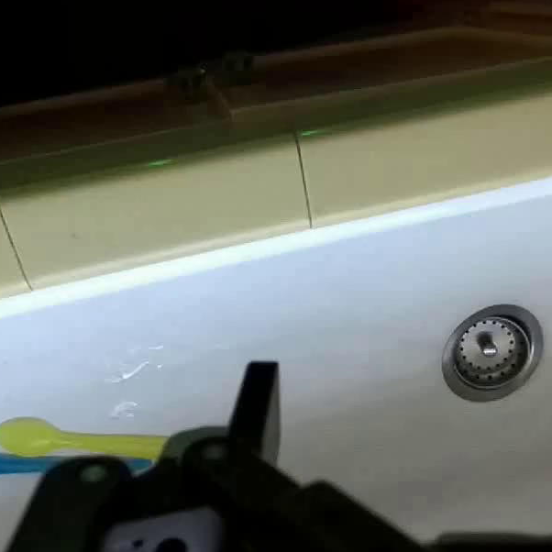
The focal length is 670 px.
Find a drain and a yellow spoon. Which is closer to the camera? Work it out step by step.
Drain: at (493, 343), depth ≈ 67.4 cm
Yellow spoon: at (28, 437), depth ≈ 59.0 cm
Comparison: 59.0 < 67.4
Answer: yellow spoon
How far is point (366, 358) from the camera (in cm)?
64.3
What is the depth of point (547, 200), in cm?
61.4
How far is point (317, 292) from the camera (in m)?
0.60
